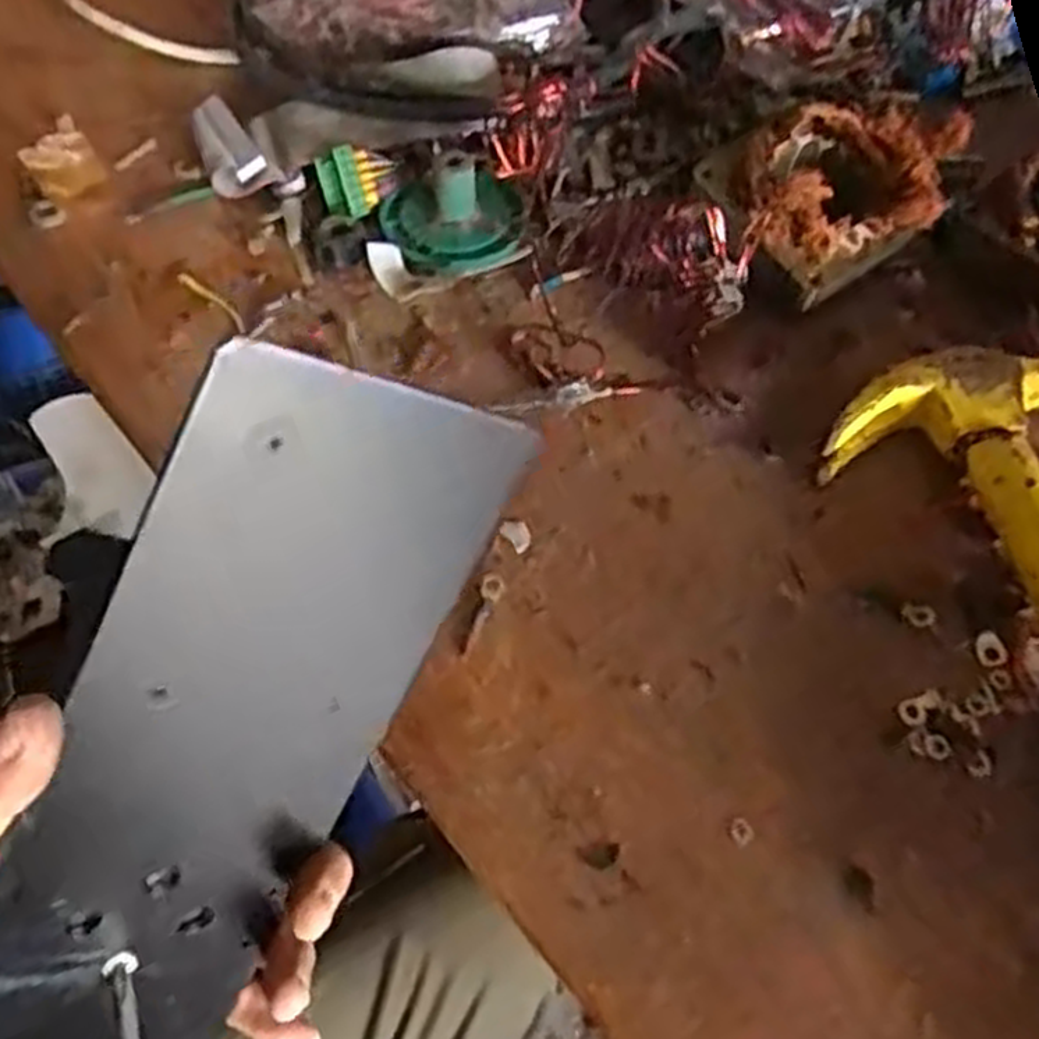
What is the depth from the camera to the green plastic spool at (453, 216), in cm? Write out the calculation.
Edge pixels: (378, 216), (526, 216)
Physical size across the view ≈ 6.7 cm
Size in the image = 526 - 378 = 148 px
Focal length ≈ 1090 px
Depth = focal length * physical size / size in the image = 1090 * 6.7 / 148 = 49.3 cm
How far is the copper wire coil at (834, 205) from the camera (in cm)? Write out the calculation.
Edge pixels: (753, 251), (959, 108)
Physical size across the view ≈ 11.1 cm
Size in the image = sqrt((959 - 753)^2 + (251 - 108)^2) = 251 px
Depth = focal length * physical size / size in the image = 1090 * 11.1 / 251 = 48.2 cm
